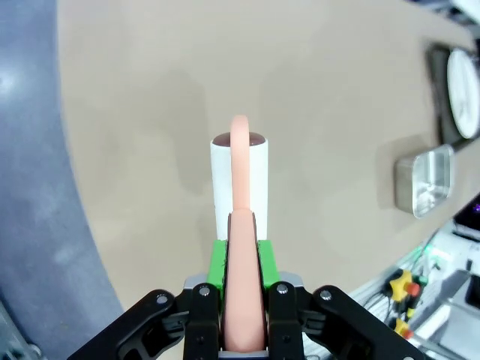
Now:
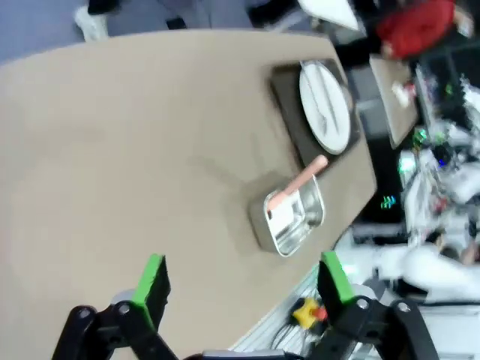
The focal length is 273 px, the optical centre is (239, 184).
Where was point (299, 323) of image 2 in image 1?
[391, 294]
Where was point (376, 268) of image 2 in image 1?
[470, 261]
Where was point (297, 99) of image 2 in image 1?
[445, 78]
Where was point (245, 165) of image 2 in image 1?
[400, 123]
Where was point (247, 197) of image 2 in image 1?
[397, 153]
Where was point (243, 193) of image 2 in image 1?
[395, 148]
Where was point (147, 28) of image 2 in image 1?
out of view
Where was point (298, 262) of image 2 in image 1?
[418, 230]
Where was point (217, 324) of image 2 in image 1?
[344, 265]
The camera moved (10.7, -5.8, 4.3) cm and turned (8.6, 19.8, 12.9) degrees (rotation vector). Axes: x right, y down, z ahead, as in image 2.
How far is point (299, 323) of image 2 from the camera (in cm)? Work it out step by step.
Match in image 1: (391, 294)
Lens distortion: too large to triangulate
Estimated depth ≈ 77.6 cm
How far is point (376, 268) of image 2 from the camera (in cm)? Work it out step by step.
Match in image 1: (470, 261)
Lens distortion: too large to triangulate
Estimated depth ≈ 85.3 cm
